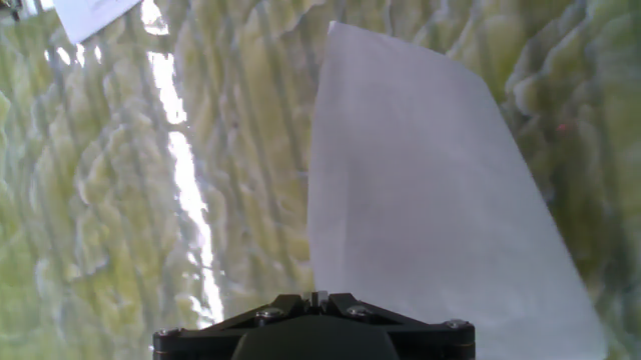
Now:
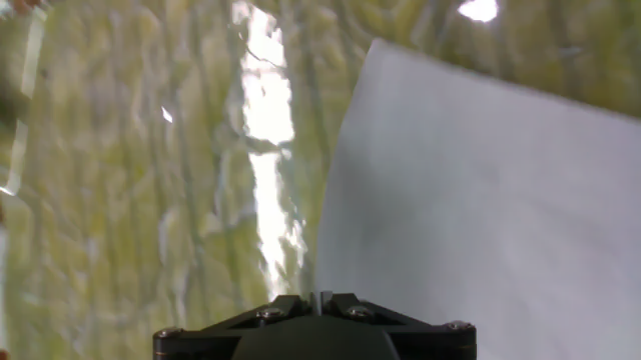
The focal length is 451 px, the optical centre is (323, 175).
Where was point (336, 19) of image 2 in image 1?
[153, 126]
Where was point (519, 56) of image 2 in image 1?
[274, 175]
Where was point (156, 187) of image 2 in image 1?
[27, 239]
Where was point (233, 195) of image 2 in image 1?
[88, 251]
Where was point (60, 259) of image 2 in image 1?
out of view
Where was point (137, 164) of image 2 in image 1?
[9, 220]
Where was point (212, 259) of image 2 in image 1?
[78, 297]
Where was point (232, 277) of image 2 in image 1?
[94, 311]
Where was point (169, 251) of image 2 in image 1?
[44, 289]
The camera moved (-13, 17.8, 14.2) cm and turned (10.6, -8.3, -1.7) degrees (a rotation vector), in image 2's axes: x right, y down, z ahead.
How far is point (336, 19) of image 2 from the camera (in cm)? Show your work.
Match in image 1: (153, 126)
Lens distortion: small
Without the rotation = (153, 126) rotated by (-10.6, 8.3, 1.7) degrees = (225, 206)
Disparity in y = 206 - 19 = 187 px
Pixels from centre = 206 - 175 = 31 px
Depth = (focal length * move down - pixels from centre * move ahead) / disparity = (451 * 17.8 - 31 * 14.2) / 187 = (8027.8 - 440.2) / 187 = 7587.6 / 187 = 40.6 cm
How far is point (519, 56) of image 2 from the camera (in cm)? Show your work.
Match in image 1: (274, 175)
Lens distortion: small
Without the rotation = (274, 175) rotated by (-10.6, 8.3, 1.7) degrees = (338, 259)
Disparity in y = 259 - 56 = 203 px
Pixels from centre = 259 - 175 = 84 px
Depth = (focal length * move down - pixels from centre * move ahead) / disparity = (451 * 17.8 - 84 * 14.2) / 203 = (8027.8 - 1192.8) / 203 = 6835 / 203 = 33.7 cm
